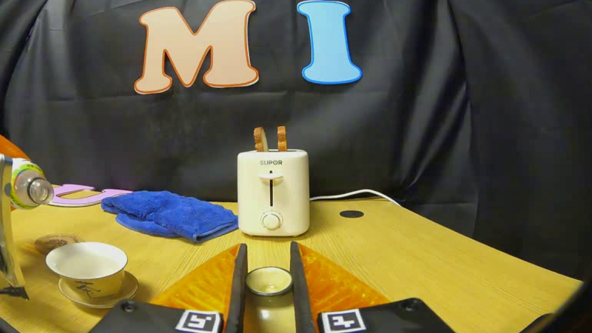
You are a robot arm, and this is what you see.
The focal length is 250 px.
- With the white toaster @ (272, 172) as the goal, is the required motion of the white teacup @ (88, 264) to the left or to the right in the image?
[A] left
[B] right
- B
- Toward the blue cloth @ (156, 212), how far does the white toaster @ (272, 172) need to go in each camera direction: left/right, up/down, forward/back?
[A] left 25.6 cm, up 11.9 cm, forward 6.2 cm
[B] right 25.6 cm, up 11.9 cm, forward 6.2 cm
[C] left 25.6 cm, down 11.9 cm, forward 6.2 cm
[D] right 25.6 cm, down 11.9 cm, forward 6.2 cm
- C
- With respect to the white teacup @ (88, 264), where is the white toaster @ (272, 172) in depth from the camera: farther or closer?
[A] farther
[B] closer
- A
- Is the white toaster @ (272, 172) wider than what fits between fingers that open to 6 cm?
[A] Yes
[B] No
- A
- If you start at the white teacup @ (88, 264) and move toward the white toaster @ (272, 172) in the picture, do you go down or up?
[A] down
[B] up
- B
